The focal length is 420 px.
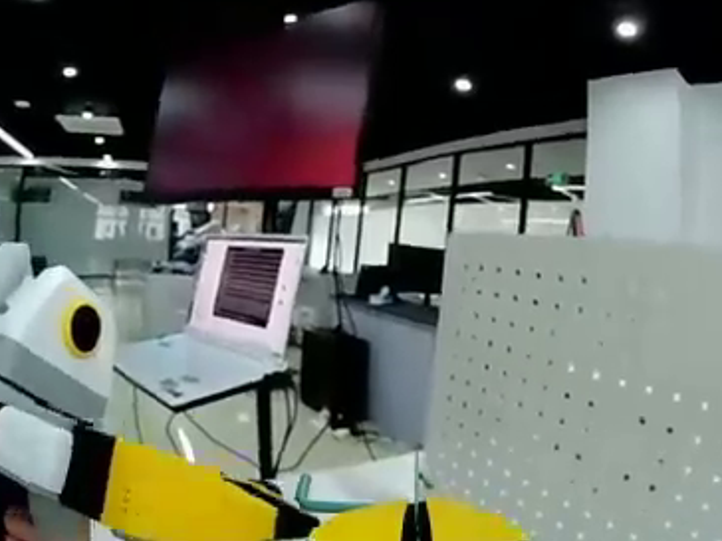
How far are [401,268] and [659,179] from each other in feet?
6.104

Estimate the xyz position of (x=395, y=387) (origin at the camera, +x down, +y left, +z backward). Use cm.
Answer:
(69.0, -19.8, -240.4)

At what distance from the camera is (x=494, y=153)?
13.947ft

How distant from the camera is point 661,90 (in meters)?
1.994

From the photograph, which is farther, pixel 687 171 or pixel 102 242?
pixel 102 242

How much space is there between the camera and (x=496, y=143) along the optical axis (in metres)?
4.179

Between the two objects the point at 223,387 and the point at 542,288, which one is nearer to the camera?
the point at 542,288

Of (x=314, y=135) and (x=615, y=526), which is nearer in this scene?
(x=615, y=526)

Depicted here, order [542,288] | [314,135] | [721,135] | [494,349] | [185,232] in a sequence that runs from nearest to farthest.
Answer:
[542,288] → [494,349] → [314,135] → [721,135] → [185,232]

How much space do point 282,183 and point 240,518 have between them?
0.619m

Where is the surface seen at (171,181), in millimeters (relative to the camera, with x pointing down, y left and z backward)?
(-196, 412, -829)

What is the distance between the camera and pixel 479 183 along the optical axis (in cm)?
441.8

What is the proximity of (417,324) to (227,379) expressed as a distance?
1.712 m

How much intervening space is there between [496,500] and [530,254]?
26.5 centimetres

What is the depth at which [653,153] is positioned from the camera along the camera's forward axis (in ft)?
6.742

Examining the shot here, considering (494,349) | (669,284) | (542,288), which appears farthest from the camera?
(494,349)

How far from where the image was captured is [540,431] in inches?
13.76

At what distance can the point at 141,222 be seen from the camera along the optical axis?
5.657 meters

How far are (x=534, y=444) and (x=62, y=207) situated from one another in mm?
6810

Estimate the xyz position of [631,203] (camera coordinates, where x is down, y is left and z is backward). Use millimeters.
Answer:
(-458, -1658, -2196)

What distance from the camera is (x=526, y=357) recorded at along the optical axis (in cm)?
37.4

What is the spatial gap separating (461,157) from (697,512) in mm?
4811

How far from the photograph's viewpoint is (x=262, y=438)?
90.2cm
